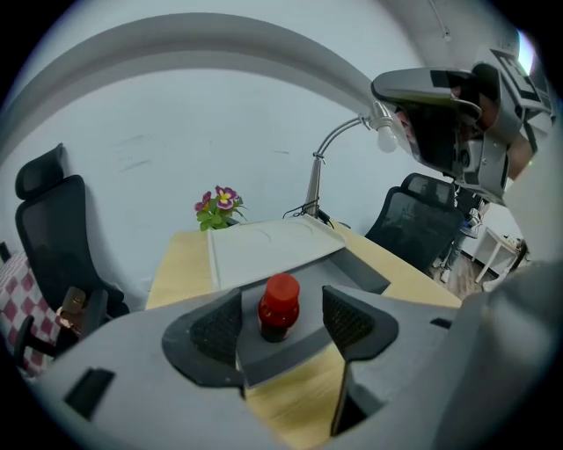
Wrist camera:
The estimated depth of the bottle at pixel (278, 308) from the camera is 11 cm.
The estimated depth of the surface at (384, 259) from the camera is 34 cm.
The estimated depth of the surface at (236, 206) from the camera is 31 cm.
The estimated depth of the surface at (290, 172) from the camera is 66 cm.
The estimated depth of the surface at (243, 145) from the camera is 50 cm.
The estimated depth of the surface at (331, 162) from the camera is 74 cm.
